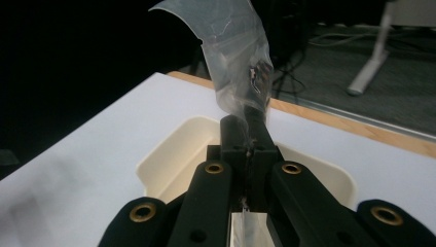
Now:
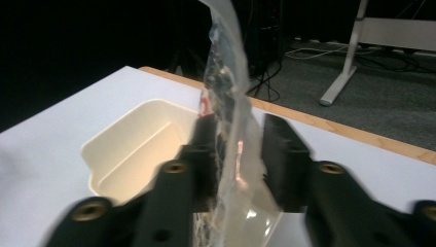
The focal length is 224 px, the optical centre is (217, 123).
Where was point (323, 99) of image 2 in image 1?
[351, 88]
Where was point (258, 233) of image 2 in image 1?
hidden
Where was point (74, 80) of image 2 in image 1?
[105, 84]
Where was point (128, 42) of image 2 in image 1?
[151, 43]
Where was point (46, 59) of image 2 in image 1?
[79, 66]
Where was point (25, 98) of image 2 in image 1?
[64, 104]
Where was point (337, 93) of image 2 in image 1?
[367, 81]
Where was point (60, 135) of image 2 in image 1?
[106, 146]
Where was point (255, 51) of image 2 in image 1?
[277, 42]
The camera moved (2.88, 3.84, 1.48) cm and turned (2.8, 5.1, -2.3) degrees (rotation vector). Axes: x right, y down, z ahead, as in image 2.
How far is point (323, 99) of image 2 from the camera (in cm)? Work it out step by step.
Match in image 1: (351, 88)
Lens distortion: small
Corrected for the turn = (351, 88) rotated by (-2.8, -5.1, 2.3) degrees = (326, 105)
Parallax in y = 105 - 99 = 6 px, too small to triangulate
Depth ≈ 133.0 cm
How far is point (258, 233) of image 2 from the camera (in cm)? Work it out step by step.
Match in image 1: hidden, so can't triangulate
Depth ≈ 24.4 cm
